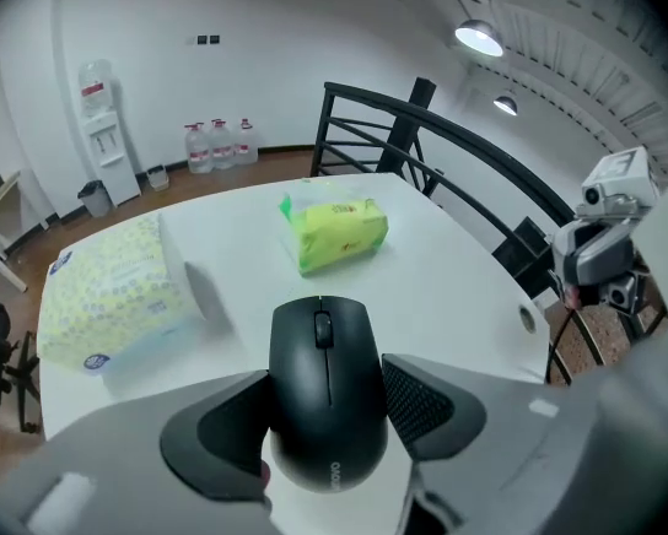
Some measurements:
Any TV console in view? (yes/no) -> no
Where in the image do you see the black computer mouse, and how far from the camera (in millimeters)? -> [327, 390], 86 mm
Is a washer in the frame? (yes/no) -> no
how far away is the surface at [429, 385] from the white table seen at [463, 304]
Reply in plain English. -> Measured point to point, the white table seen at [463, 304] and the surface at [429, 385] are 260 mm apart.
Could you check which is nearer to the camera, the surface at [187, 301] or the surface at [338, 367]? Reply in plain English. -> Out of the surface at [187, 301] and the surface at [338, 367], closest to the camera is the surface at [338, 367].
Say how far the surface at [365, 219] is from the surface at [323, 356]. Reply in plain English. -> The vector from the surface at [365, 219] to the surface at [323, 356] has a length of 180 mm.
